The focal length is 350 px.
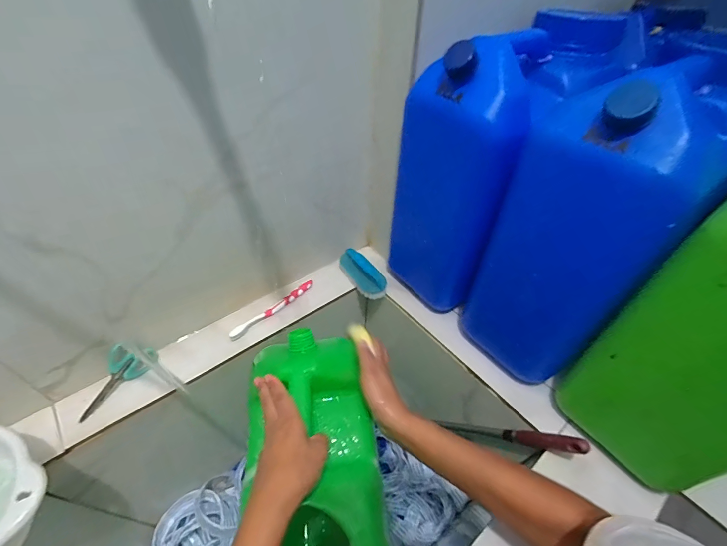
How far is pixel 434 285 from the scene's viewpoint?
61.0 cm

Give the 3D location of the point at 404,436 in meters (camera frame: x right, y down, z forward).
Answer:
(0.048, 0.192, 0.408)

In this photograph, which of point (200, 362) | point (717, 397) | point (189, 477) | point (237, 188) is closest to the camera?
point (717, 397)

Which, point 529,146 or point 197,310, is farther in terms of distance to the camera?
point 197,310

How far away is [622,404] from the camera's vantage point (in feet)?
1.405

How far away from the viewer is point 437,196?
0.525 meters

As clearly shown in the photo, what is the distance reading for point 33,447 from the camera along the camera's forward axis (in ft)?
1.501

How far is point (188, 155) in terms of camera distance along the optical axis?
0.438 metres

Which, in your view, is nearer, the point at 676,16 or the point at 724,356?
the point at 724,356

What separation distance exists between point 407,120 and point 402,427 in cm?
40.8

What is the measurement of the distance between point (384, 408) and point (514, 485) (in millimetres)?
155

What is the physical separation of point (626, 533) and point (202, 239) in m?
0.558

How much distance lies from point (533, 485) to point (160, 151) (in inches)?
22.06

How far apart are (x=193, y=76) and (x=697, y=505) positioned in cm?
81.4

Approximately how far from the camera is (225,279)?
1.879 feet

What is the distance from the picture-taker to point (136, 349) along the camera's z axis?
532 mm

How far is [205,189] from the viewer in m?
0.472

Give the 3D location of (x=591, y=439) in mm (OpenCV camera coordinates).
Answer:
(320, 233, 485)

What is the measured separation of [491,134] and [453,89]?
7.1 cm

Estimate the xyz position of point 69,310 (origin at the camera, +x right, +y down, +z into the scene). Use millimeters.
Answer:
(-383, 49, 451)

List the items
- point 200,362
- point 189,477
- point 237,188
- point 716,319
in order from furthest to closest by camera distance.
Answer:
point 189,477
point 200,362
point 237,188
point 716,319

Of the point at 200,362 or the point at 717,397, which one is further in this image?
the point at 200,362

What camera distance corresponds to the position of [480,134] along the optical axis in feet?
1.377
